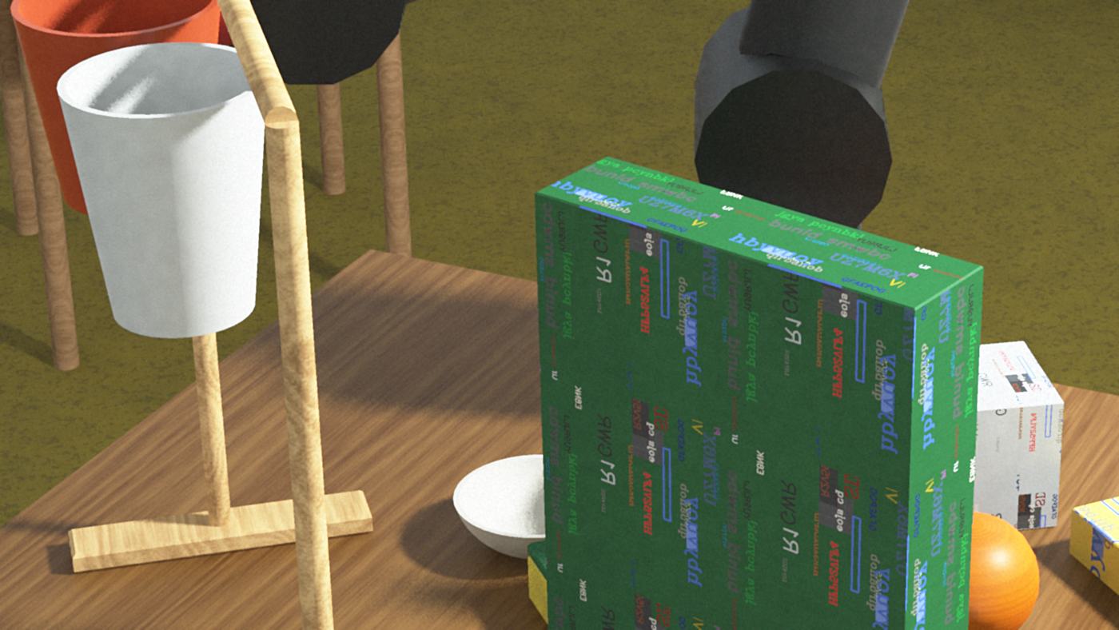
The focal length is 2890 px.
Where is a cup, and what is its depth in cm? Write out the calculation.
Position in the image: (169, 182)
Edges: (145, 45), (216, 331)
Span in the image = sqrt((216 - 145)**2 + (331 - 45)**2) = 295 px
Real span ~ 11.7 cm
Depth = focal length * real span / span in the image = 2890 * 11.7 / 295 = 114.6 cm
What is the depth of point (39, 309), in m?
3.324
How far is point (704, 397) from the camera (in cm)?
126.4
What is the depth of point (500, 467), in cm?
157.1
